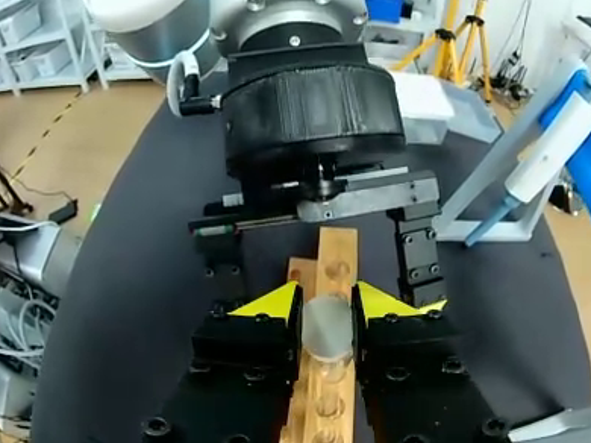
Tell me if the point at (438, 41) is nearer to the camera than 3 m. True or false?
true

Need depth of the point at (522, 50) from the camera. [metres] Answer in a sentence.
I'd say 1.79 m.

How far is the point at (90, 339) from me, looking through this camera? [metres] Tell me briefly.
About 0.32 m.

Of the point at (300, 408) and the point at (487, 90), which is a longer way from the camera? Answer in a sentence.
It would be the point at (487, 90).

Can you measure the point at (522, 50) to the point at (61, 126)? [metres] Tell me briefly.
roughly 3.58 m

